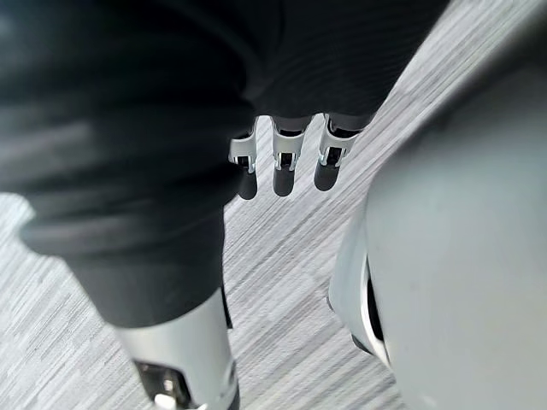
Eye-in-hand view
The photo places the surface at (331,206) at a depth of 58 centimeters.
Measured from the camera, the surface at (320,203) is 59 centimeters away.
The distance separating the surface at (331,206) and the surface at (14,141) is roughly 57 centimeters.
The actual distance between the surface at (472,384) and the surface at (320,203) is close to 51 centimeters.
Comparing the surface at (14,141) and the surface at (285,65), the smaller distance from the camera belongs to the surface at (14,141).
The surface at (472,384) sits 9 centimeters from the camera.
